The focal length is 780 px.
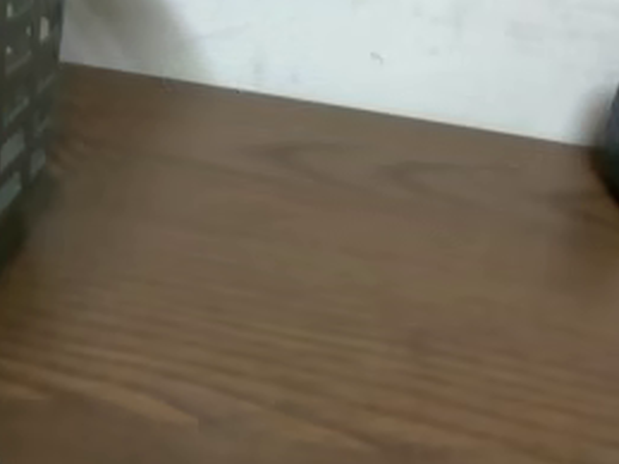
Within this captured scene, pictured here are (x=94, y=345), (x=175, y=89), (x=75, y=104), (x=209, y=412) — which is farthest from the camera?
(x=175, y=89)

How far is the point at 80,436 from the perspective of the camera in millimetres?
305

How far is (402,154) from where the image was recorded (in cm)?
55.6

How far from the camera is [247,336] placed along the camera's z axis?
14.51 inches

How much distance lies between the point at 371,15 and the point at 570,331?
289 mm

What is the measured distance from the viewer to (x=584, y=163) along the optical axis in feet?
1.916

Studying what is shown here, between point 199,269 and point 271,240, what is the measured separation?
0.051 metres

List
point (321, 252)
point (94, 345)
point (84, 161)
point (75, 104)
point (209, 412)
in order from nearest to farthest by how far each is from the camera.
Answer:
point (209, 412) < point (94, 345) < point (321, 252) < point (84, 161) < point (75, 104)

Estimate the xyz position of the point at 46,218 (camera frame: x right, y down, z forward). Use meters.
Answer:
(-0.143, -0.007, 0.424)

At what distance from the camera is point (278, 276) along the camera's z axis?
1.353 feet

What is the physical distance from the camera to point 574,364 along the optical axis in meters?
0.384

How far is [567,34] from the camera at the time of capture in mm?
574

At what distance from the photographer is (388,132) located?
57.9 centimetres

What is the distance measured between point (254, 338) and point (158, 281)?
0.204ft

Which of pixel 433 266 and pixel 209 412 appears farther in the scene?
pixel 433 266

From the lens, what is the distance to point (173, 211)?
45.0 centimetres

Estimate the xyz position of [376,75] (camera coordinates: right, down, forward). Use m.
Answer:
(0.052, -0.122, 0.603)

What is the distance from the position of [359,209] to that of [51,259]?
0.185m

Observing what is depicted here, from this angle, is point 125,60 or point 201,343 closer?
point 201,343

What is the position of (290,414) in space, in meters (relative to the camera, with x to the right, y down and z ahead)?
(-0.008, 0.077, 0.331)

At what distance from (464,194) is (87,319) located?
26.5cm

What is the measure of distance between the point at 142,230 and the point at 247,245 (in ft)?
0.191

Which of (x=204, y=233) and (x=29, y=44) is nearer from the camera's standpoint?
(x=29, y=44)
